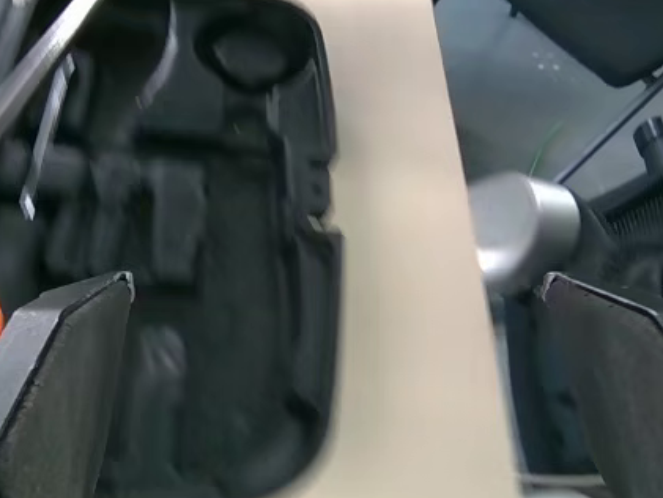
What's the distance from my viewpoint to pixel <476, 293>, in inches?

roughly 10.9 inches

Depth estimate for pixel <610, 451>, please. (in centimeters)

roughly 8.8 centimeters

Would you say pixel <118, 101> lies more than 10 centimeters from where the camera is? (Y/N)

Y

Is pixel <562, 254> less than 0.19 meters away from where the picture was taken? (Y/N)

N

